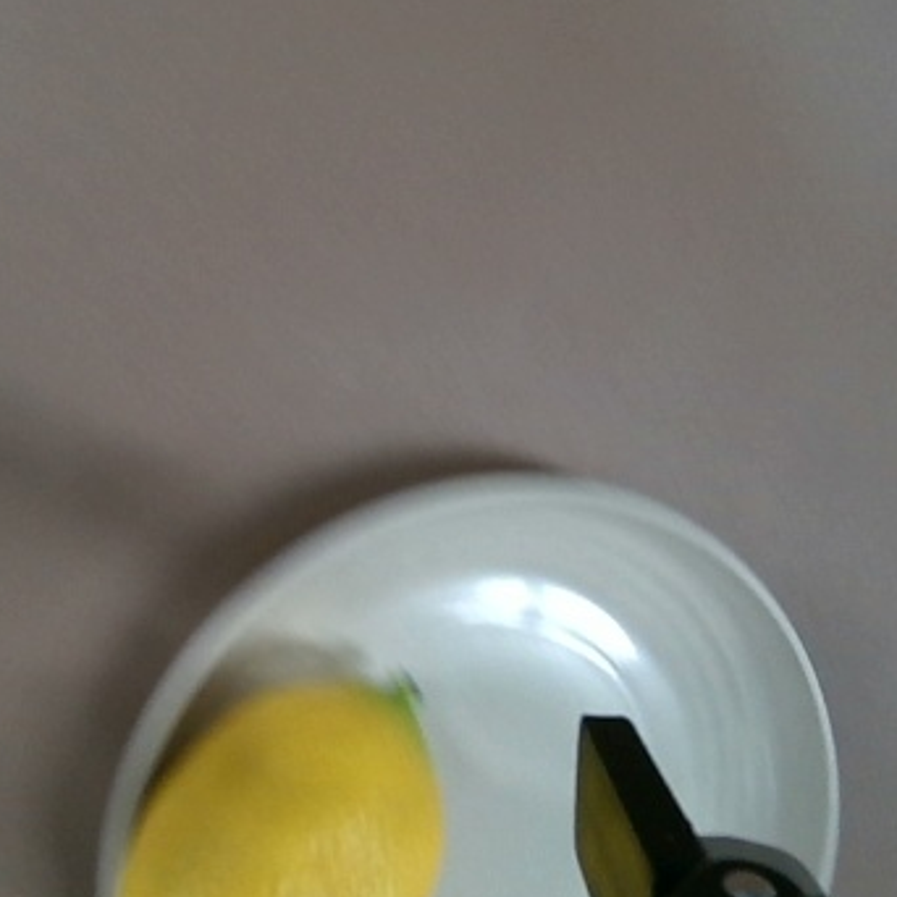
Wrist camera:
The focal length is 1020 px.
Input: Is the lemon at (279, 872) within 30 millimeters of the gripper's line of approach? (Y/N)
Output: N
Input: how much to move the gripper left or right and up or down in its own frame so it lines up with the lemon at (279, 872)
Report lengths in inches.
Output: left by 0.2 inches and down by 2.0 inches
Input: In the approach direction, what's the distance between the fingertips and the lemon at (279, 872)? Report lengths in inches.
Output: 2.1 inches
